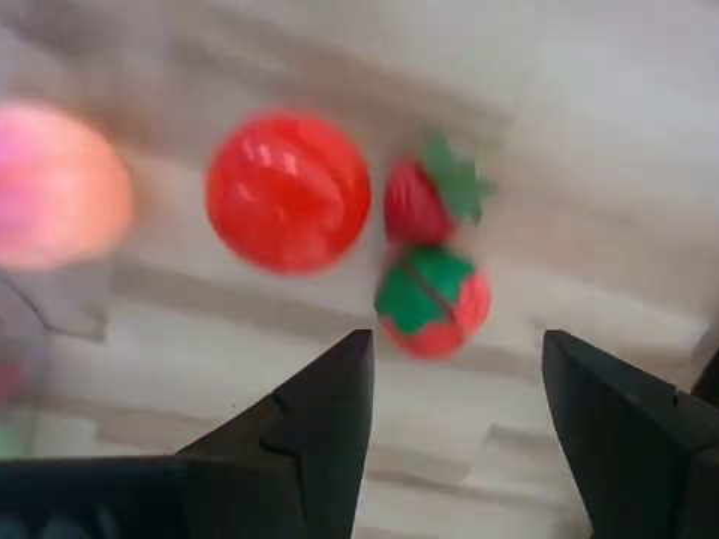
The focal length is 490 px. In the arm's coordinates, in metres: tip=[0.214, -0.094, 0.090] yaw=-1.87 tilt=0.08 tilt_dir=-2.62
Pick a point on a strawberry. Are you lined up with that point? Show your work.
Strawberry: at (438, 189)
Where the gripper would land: (442, 238)
Offset right in the picture ≈ -0.001 m
Offset up in the picture ≈ 0.017 m
Picture right, in the arm's axes = (cos(yaw), sin(yaw)) = (cos(-1.87), sin(-1.87)) = (-0.295, -0.956)
Picture up, in the arm's axes = (-sin(yaw), cos(yaw)) = (0.956, -0.295)
Move = offset right × picture right + offset up × picture up = -0.001 × (-0.295, -0.956) + 0.017 × (0.956, -0.295) = (0.017, -0.004) m
New position = tip + move = (0.214, -0.094) + (0.017, -0.004) = (0.231, -0.098) m
Distance to move = √(0.017² + (-0.004)²) = 0.017 m
Lined up (within 0.02 m)? 0.017 < 0.02, so yes
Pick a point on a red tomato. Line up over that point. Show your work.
Red tomato: at (288, 181)
Where the gripper would land: (442, 238)
Offset right in the picture ≈ -0.049 m
Offset up in the picture ≈ 0.024 m
Picture right, in the arm's axes = (cos(yaw), sin(yaw)) = (cos(-1.87), sin(-1.87)) = (-0.295, -0.956)
Picture up, in the arm's axes = (-sin(yaw), cos(yaw)) = (0.956, -0.295)
Move = offset right × picture right + offset up × picture up = -0.049 × (-0.295, -0.956) + 0.024 × (0.956, -0.295) = (0.037, 0.040) m
New position = tip + move = (0.214, -0.094) + (0.037, 0.040) = (0.251, -0.054) m
Distance to move = √(0.037² + 0.040²) = 0.054 m
Lined up to begin with (within 0.02 m)? 0.054 ≥ 0.02, so no
